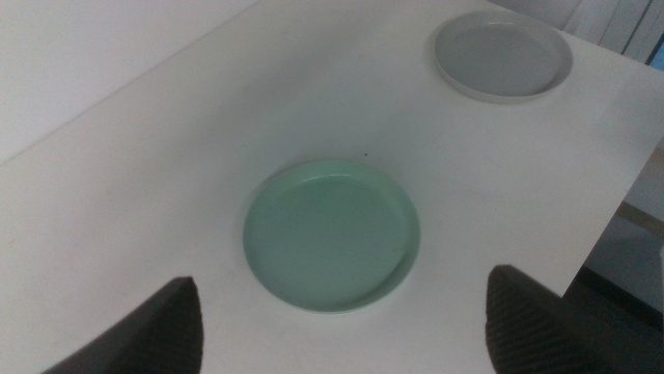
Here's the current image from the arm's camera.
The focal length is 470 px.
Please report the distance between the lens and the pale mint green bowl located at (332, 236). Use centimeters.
52
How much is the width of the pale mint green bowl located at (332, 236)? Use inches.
7
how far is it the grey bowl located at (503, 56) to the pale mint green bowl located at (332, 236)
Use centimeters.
38
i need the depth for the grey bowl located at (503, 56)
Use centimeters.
68
